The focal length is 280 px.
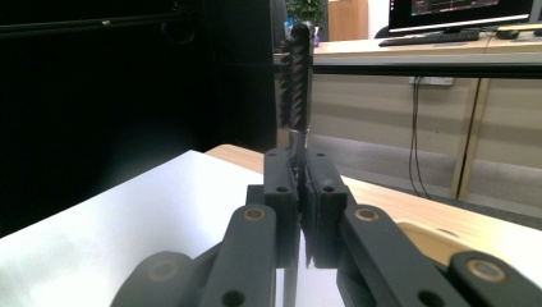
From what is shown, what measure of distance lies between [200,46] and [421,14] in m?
1.198

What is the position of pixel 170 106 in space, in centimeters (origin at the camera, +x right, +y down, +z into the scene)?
(-50.4, -23.2, 140.2)

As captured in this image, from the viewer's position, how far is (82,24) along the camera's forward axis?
1.039m

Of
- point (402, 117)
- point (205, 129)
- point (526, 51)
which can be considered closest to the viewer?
point (526, 51)

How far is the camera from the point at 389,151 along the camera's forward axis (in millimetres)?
1516

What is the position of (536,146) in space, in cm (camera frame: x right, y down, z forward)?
(106.3, -2.5, 110.4)

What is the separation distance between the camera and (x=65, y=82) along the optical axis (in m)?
1.009

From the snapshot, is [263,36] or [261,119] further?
[261,119]

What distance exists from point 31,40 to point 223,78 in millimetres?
822

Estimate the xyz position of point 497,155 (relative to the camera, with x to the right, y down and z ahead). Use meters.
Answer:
(0.994, 0.012, 1.205)

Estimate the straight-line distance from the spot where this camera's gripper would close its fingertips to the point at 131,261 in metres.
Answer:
0.349

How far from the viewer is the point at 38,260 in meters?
0.392

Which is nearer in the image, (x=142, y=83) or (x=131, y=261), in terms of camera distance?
(x=131, y=261)

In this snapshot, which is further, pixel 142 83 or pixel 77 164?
pixel 142 83

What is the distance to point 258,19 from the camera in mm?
1298

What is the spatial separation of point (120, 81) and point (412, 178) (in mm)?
1511

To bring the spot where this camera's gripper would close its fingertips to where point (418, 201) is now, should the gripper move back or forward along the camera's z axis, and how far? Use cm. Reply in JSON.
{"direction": "forward", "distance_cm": 32.4}

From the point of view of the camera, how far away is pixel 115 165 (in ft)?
3.922

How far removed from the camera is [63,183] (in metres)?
1.036

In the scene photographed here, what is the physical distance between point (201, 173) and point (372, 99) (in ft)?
3.738

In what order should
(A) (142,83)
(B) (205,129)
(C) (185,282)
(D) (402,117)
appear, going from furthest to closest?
(B) (205,129), (D) (402,117), (A) (142,83), (C) (185,282)

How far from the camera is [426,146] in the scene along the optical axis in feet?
4.478

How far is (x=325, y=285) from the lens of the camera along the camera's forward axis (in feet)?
0.981

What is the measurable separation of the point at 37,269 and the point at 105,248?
0.280 feet

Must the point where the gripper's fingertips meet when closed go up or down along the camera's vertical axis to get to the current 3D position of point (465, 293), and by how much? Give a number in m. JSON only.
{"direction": "down", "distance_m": 0.019}

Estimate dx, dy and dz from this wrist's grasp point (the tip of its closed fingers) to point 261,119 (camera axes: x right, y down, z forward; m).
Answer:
(-0.057, -0.183, 1.367)

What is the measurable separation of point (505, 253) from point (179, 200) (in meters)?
0.469
